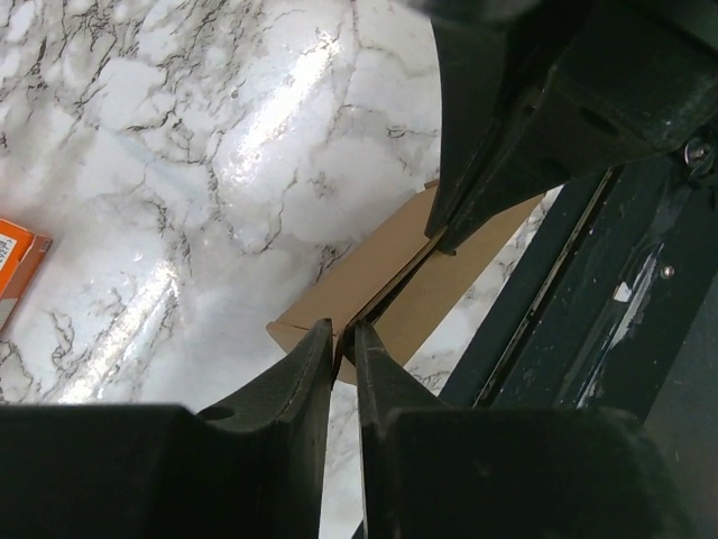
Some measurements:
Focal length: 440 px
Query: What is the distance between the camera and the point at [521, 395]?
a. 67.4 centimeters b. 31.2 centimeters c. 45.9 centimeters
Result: b
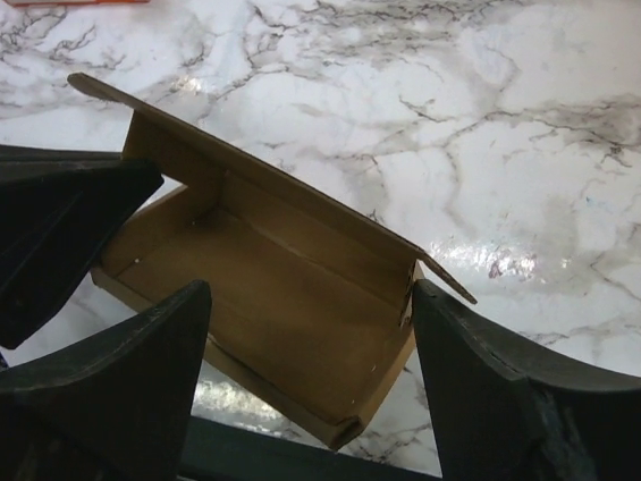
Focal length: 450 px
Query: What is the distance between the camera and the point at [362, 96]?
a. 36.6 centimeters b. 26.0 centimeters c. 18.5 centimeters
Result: b
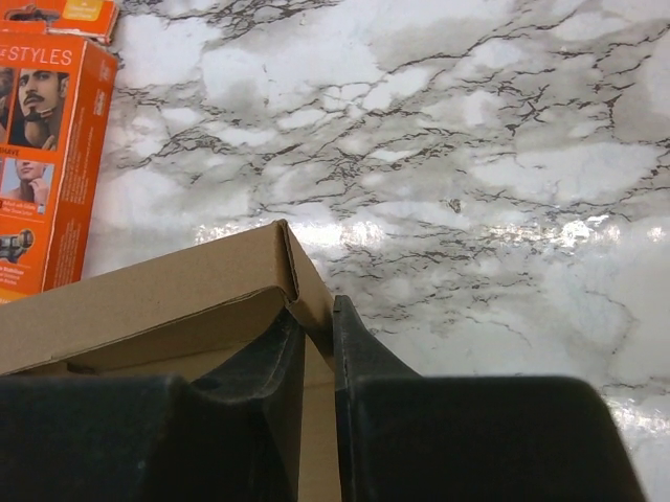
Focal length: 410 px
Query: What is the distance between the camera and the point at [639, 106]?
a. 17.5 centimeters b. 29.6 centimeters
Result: a
